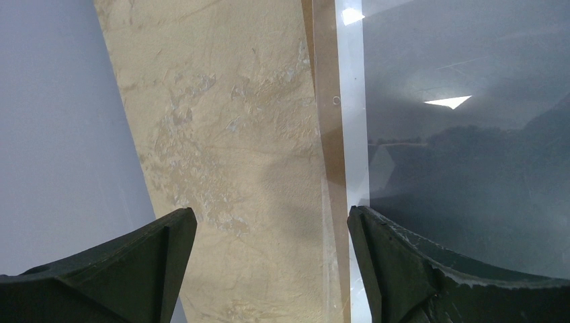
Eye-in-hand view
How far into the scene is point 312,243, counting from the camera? 17.8 cm
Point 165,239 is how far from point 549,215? 14.7 cm
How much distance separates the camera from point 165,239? 11.0 cm
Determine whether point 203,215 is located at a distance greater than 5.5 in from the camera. Yes
